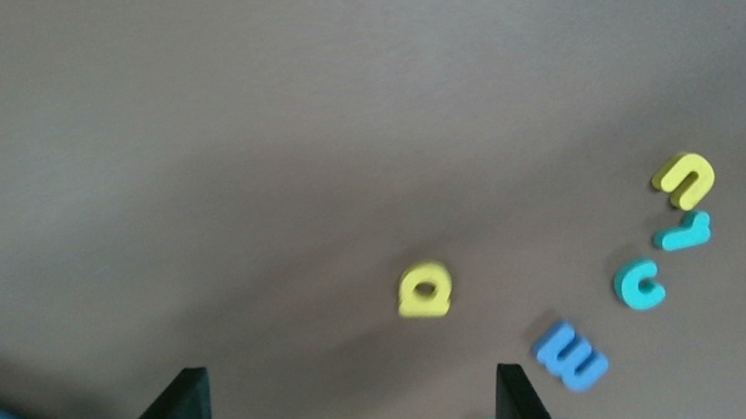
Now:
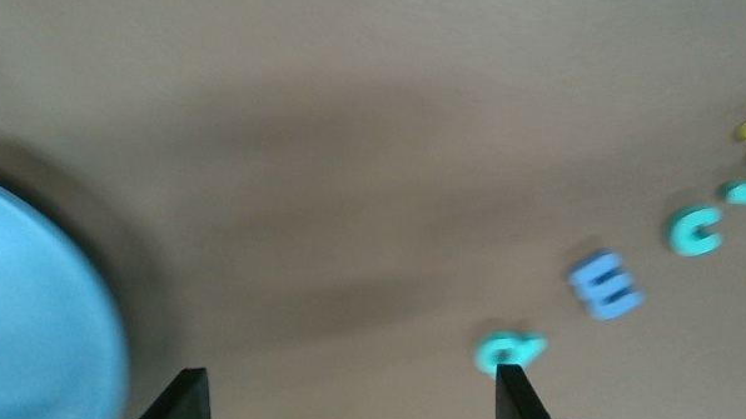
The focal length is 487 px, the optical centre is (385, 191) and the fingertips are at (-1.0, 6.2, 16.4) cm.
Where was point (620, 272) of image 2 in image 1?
[582, 340]
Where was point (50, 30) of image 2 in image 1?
out of view
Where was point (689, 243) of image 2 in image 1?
[639, 297]
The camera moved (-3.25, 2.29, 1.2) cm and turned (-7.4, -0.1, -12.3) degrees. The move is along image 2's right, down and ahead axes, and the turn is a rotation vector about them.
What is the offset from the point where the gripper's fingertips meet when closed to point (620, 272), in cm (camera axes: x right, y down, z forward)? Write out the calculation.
Match in image 1: (582, 340)
Lens distortion: small
Without the rotation = (582, 340) rotated by (7.4, 0.1, 12.3) degrees = (548, 311)
Disparity in x = 548 − 620 = -72 px
Pixels from centre = 548 − 385 = 163 px
Depth = (focal length × move right − pixels from centre × move ahead) / disparity = (487 × (-3.25) − 163 × 1.2) / (-72) = (-1582.75 − 195.6) / (-72) = -1778.35 / (-72) = 24.7 cm
Right of the camera = (x − centre x) × depth / focal length = (620 − 385) × 24.7 / 487 = 11.9 cm
Down from the camera = (y − centre y) × depth / focal length = (272 − 191) × 24.7 / 487 = 4.1 cm
From the fingertips = (right, down, depth) − fingertips = (11.9, 4.1, 24.7) − (-1.0, 6.2, 16.4) = (12.9, -2.1, 8.3) cm
If I closed now, would that point be between the fingertips? no
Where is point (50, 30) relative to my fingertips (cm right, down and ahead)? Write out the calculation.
Match in image 1: out of view, so can't triangulate
Depth ≈ 20.7 cm
Right of the camera ≈ -14.4 cm
Down from the camera ≈ -6.9 cm
From the fingertips = (right, down, depth) − fingertips = (-14.4, -6.9, 20.7) − (-1.0, 6.2, 16.4) = (-13.4, -13.1, 4.3) cm
If I closed now, would that point be between the fingertips? no
